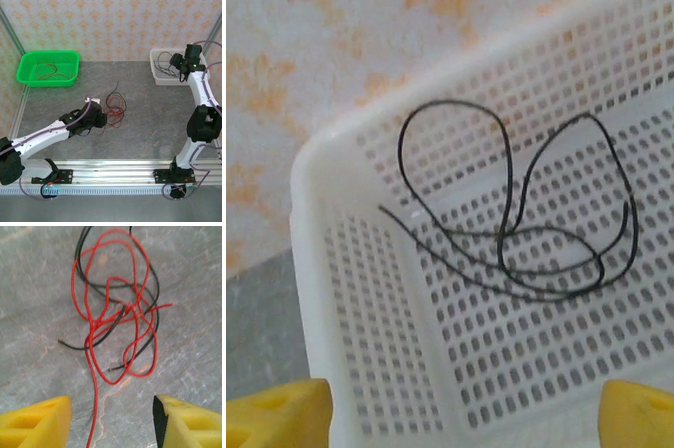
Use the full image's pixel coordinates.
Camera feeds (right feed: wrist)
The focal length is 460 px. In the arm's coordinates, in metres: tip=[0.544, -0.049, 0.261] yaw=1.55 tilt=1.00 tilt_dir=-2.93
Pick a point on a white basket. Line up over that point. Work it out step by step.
White basket: pixel (319, 197)
Spot straight below the gripper: (565, 444)
Error right in the image: about -0.155 m
Error up in the image: about 0.162 m
Image right, in the arm's axes = (cos(yaw), sin(yaw)) = (cos(1.55), sin(1.55)) = (0.021, 1.000)
Image up, in the arm's axes = (-sin(yaw), cos(yaw)) = (-1.000, 0.021)
Move = error right * image right + error up * image up = -0.155 * (0.021, 1.000) + 0.162 * (-1.000, 0.021) = (-0.165, -0.152) m
Goal = tip + move = (0.544, -0.049) + (-0.165, -0.152) = (0.379, -0.201) m
Length of the move = sqrt((-0.165)^2 + (-0.152)^2) = 0.224 m
Lined up before moving (within 0.02 m)? 0.224 >= 0.02, so no
